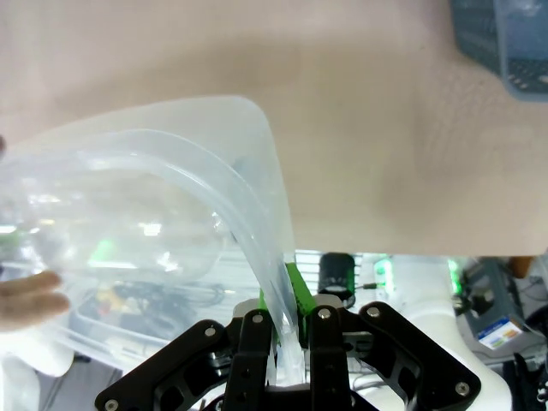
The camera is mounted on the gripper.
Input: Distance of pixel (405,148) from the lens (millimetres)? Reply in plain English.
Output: 337 mm.
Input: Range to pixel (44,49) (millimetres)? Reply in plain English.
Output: Around 317 mm.
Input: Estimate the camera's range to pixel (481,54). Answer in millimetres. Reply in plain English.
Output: Around 219 mm.
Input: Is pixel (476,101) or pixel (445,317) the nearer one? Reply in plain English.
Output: Pretty sure it's pixel (476,101).
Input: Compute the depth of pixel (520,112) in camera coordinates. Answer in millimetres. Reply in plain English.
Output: It's 276 mm away.
